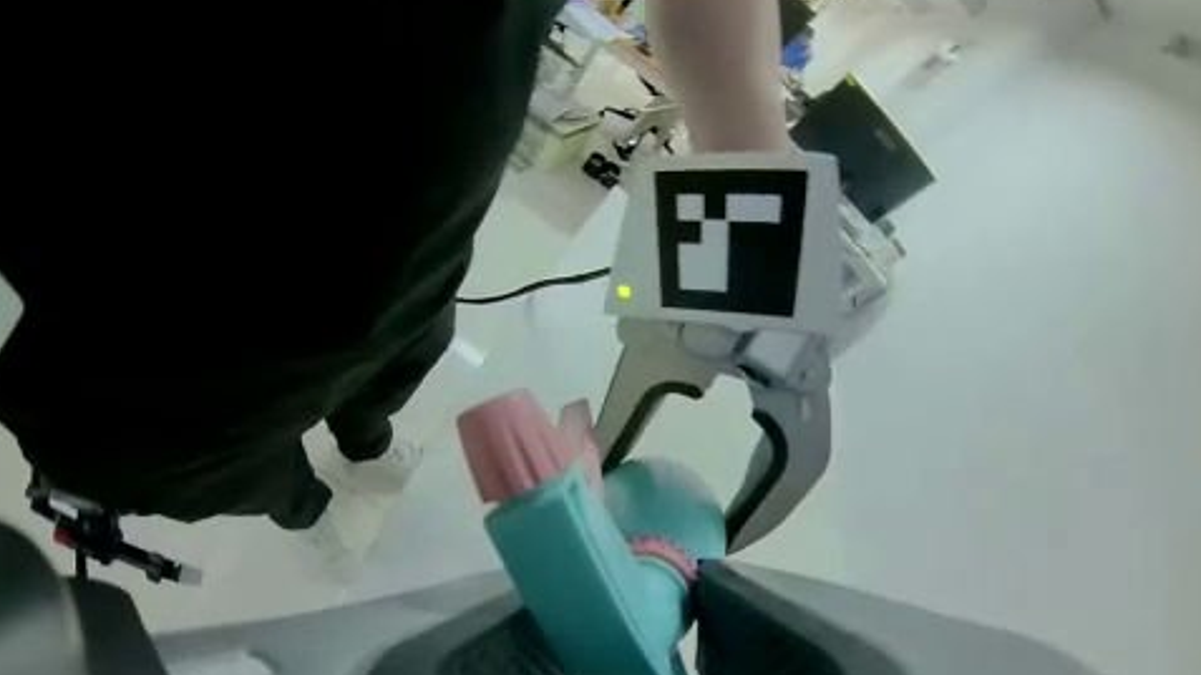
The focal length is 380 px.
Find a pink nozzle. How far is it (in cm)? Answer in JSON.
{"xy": [514, 447], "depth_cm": 6.2}
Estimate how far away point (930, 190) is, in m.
1.708
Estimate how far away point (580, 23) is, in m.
0.990
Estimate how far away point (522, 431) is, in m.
0.062
